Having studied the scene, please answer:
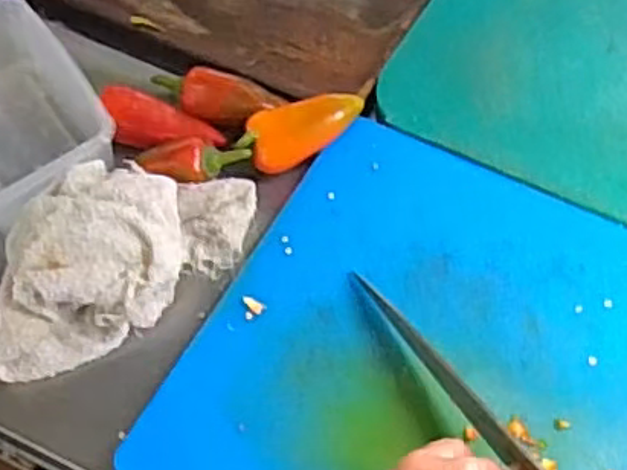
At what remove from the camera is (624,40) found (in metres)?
0.638

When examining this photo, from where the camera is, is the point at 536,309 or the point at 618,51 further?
the point at 618,51

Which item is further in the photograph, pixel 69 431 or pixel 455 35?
pixel 455 35

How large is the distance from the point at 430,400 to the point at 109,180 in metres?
0.257

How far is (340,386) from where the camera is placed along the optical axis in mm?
524

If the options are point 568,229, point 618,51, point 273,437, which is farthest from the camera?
point 618,51

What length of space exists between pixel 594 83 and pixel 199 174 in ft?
0.976

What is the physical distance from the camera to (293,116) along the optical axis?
0.619m

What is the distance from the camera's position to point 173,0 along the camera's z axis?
2.347 feet

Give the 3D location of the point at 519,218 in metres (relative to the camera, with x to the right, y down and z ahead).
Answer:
(0.141, -0.011, 0.574)

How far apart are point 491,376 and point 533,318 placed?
50 mm

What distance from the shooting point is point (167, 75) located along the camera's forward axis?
0.675 meters

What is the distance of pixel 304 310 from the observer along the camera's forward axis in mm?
555

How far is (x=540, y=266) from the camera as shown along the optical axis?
1.831ft

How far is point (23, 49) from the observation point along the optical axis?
27.21 inches

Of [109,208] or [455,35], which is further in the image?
[455,35]

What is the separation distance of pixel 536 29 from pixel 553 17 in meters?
0.018

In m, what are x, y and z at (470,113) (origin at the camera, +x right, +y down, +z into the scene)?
(0.115, -0.088, 0.617)

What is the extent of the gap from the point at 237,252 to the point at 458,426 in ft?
0.644

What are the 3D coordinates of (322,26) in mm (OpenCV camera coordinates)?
(8, -167, 690)

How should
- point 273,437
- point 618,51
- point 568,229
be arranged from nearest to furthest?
point 273,437, point 568,229, point 618,51

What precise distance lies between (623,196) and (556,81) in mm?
107

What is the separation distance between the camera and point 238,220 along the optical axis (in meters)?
0.601
